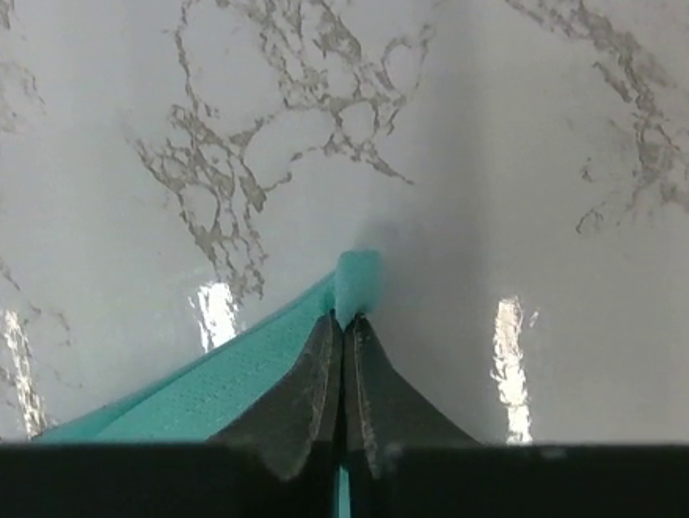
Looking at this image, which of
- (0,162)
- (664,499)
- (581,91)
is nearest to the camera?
(664,499)

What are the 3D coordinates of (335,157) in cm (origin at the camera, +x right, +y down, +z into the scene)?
(-0.2, -2.4, 14.8)

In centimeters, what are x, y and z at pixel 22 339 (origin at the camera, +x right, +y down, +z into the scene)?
(-8.7, 2.2, 16.7)

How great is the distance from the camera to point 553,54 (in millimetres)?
138

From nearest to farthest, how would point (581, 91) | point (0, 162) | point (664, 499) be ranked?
1. point (664, 499)
2. point (581, 91)
3. point (0, 162)

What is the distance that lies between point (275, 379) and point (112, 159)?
0.070 m

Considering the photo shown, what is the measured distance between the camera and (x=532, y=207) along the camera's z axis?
0.472 feet

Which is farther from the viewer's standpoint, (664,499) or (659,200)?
(659,200)

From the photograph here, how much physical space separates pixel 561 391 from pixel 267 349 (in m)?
0.074

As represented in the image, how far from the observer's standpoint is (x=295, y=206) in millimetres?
151

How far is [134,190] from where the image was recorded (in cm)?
15.6

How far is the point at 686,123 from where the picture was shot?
136 millimetres

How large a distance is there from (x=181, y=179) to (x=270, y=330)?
0.145ft

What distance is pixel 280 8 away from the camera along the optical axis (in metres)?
0.143

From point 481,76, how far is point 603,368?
76 millimetres

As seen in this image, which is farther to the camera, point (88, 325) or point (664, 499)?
point (88, 325)

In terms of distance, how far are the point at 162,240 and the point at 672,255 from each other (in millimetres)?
124

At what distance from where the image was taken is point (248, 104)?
0.148 meters

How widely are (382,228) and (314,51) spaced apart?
4.5cm

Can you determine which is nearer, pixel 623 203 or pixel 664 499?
pixel 664 499

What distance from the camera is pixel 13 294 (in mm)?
165

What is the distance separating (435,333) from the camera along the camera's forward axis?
0.152 metres

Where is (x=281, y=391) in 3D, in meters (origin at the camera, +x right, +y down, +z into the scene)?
(-0.010, 0.021, 0.099)
